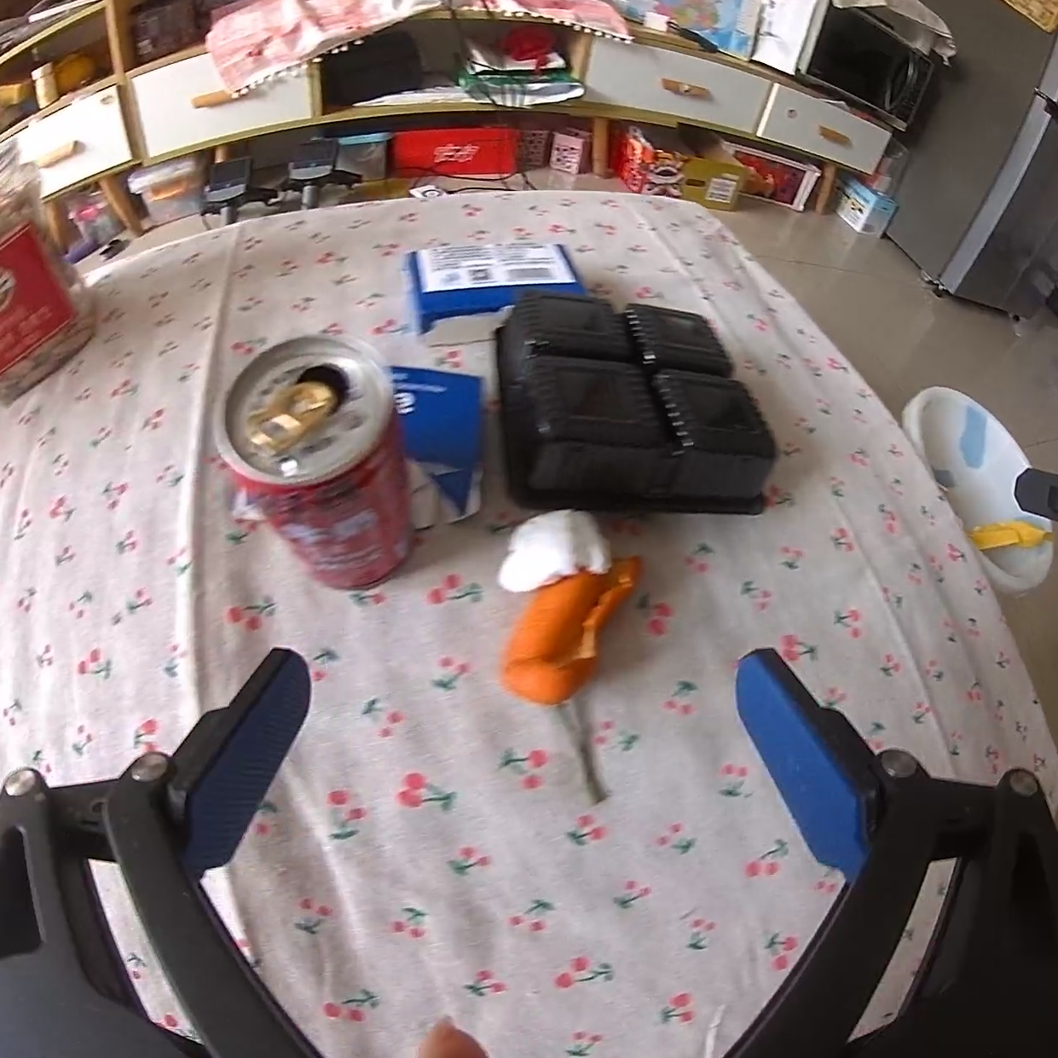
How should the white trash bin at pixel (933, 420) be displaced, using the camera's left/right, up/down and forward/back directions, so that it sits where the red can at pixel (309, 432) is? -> Left by 41.9 centimeters, down by 5.9 centimeters and back by 22.9 centimeters
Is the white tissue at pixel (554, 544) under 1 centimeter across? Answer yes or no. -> No
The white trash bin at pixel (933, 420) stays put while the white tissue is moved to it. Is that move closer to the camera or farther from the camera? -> Farther
